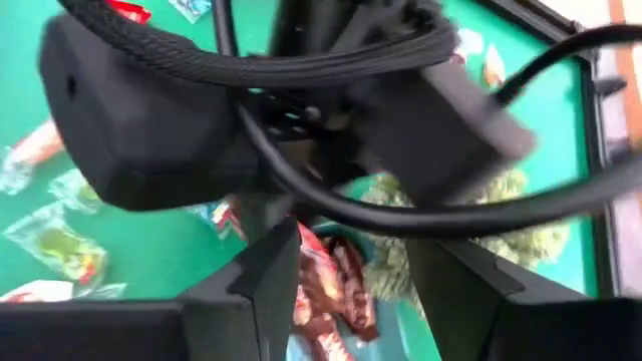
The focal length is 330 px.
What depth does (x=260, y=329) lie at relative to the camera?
2.37 inches

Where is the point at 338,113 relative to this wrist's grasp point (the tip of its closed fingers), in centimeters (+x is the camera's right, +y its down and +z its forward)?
(-0.4, -4.2, 1.0)

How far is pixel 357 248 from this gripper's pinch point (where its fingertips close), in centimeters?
19.1

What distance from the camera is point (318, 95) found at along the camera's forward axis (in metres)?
0.119

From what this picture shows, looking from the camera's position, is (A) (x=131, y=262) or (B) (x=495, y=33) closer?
(A) (x=131, y=262)

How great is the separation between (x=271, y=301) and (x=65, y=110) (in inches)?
3.11

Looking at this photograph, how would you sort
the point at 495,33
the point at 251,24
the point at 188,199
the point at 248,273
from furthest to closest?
the point at 495,33 > the point at 251,24 > the point at 188,199 > the point at 248,273

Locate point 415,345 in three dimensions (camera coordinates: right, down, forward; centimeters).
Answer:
(9.1, 15.9, 30.8)

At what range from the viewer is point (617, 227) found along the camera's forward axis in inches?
17.69

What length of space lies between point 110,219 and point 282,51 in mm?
214

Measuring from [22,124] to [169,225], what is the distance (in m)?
0.135

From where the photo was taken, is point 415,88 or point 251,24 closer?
point 415,88

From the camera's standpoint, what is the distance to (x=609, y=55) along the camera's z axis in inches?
23.31

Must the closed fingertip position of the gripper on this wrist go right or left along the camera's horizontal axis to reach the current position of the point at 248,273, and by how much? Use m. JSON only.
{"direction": "left", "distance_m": 0.025}

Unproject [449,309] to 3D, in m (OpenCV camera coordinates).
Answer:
(0.030, 0.031, 0.076)

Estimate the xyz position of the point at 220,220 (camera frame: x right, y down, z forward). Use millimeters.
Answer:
(-84, 35, 272)

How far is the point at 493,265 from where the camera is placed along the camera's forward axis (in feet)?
0.225

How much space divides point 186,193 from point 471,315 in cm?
7.4

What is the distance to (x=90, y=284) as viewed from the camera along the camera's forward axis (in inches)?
9.18

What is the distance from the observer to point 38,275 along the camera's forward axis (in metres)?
0.227

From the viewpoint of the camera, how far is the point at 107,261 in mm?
242

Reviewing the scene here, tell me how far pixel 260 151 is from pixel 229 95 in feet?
0.059

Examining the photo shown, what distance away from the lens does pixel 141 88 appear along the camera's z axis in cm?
7.7

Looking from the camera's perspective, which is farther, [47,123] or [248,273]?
[47,123]

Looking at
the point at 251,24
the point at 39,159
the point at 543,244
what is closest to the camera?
the point at 543,244

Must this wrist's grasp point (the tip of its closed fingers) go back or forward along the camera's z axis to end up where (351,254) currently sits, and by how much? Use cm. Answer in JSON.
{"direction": "forward", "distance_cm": 17.7}

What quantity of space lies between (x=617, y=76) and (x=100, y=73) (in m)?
0.711
